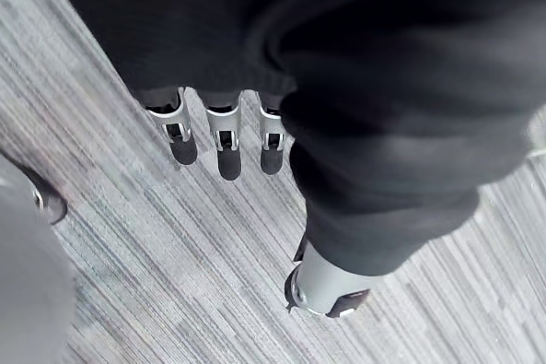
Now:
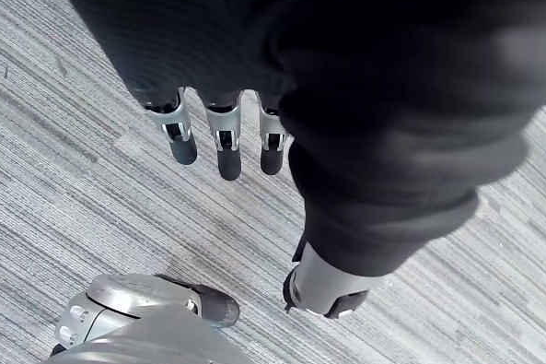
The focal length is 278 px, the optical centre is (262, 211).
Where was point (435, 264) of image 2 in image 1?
[441, 350]
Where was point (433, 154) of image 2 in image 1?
on the gripper
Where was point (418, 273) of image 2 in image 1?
[426, 355]
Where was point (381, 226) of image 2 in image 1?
on the gripper
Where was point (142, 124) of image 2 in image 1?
hidden
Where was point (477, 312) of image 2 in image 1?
out of view
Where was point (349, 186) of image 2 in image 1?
on the gripper
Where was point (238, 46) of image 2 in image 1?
on the gripper
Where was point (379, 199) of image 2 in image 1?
on the gripper
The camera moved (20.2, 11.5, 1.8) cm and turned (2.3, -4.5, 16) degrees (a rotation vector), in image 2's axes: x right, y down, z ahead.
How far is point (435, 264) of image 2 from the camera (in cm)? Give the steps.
In image 1: (441, 350)
Lens distortion: small
With the camera's turn undone = (441, 350) rotated by (-2.3, 4.5, -16) degrees = (514, 310)
Shift in x = 514 - 435 = 79 px
Pixels from centre = 514 - 262 = 252 px
Depth = (focal length × move right - pixels from centre × move ahead) / shift = (278 × 20.2 - 252 × 1.8) / 79 = (5615.6 - 453.6) / 79 = 5162 / 79 = 65.3 cm
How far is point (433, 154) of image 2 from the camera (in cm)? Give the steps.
In image 1: it moves with the camera, so can't triangulate
Depth ≈ 6.2 cm
